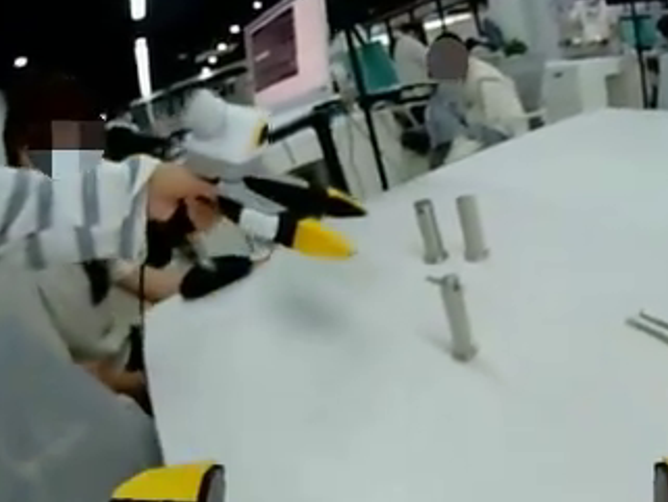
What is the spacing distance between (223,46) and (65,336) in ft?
17.494

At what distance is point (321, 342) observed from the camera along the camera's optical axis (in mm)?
377

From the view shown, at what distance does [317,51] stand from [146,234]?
0.524 m

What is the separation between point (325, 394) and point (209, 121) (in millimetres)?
242

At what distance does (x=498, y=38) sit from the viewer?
501.4 centimetres

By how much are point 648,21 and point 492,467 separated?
404.2 centimetres

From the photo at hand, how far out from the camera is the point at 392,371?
0.309m

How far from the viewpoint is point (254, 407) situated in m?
0.321

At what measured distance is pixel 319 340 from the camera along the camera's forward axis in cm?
38.1

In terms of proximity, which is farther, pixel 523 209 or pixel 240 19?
pixel 240 19

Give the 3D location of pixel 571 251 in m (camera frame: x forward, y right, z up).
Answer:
(0.376, 0.223, 0.002)

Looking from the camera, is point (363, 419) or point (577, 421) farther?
point (363, 419)

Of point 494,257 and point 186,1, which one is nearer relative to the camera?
point 494,257

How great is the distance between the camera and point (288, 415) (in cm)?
30.1

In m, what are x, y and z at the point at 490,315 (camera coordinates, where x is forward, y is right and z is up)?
(0.329, 0.122, -0.051)

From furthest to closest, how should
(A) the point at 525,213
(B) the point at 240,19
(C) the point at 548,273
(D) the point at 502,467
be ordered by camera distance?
(B) the point at 240,19 > (A) the point at 525,213 > (C) the point at 548,273 > (D) the point at 502,467

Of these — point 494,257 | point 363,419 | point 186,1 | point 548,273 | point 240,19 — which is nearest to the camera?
point 363,419

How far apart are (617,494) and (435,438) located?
110 mm

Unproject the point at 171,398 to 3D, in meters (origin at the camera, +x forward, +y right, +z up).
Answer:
(0.370, -0.153, -0.130)

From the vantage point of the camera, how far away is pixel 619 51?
325.8 centimetres

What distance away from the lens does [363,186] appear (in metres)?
2.238

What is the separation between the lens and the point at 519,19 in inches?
188.83

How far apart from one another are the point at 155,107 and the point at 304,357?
216.52 inches
